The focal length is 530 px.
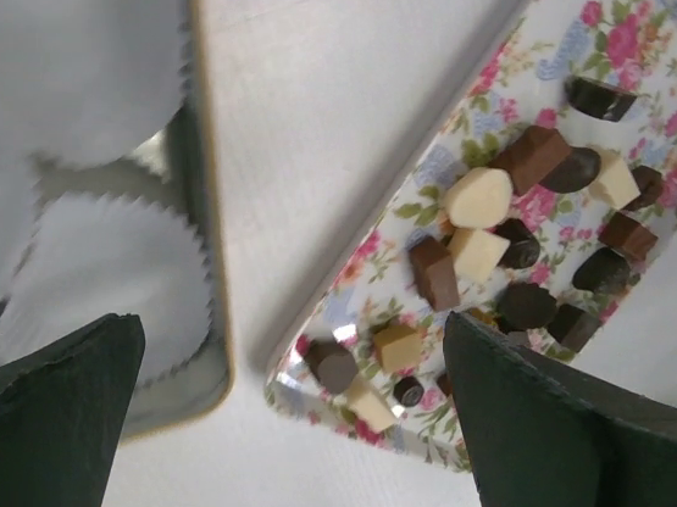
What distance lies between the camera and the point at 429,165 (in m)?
0.262

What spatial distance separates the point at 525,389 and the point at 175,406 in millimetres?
145

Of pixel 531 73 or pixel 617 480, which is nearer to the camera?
pixel 617 480

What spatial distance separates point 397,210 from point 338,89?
0.225 ft

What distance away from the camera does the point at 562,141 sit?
0.268m

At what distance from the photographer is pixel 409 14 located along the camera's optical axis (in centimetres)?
22.6

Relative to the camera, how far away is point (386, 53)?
0.229 m

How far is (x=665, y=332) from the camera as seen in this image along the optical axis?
451 millimetres

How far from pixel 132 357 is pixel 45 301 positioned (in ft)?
0.226

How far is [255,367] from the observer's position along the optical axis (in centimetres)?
27.1

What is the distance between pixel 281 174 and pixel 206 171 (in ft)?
0.113

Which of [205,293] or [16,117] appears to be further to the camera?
[205,293]

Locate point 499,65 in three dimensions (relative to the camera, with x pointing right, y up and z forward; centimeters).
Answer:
(7.5, 8.9, 25.6)

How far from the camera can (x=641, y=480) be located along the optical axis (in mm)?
66

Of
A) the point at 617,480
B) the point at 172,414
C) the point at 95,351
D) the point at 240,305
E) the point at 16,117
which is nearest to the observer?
the point at 617,480

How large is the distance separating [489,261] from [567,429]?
8.19 inches

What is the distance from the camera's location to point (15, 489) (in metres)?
0.081

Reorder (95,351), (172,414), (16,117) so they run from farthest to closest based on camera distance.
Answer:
(172,414) > (16,117) > (95,351)

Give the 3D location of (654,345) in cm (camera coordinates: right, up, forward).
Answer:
(25.7, -7.5, 45.2)

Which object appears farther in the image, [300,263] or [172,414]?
[300,263]

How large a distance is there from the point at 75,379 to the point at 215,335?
118 millimetres

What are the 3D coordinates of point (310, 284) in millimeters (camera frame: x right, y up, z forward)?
(-14, -15, 263)

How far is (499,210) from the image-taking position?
0.886ft
